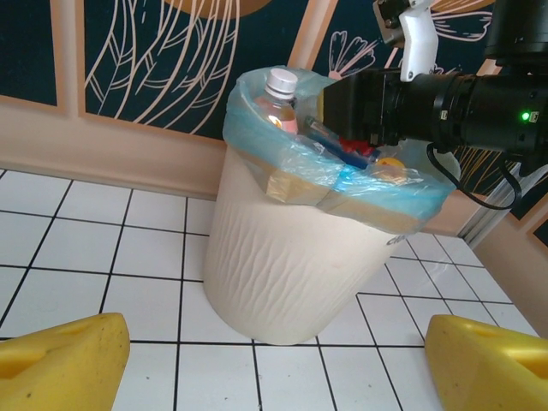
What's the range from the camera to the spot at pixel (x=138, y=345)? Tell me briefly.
The depth is 412 mm.
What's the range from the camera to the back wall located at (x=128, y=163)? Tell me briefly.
The depth is 637 mm.
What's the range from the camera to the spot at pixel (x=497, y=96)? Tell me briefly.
The depth is 242 mm.
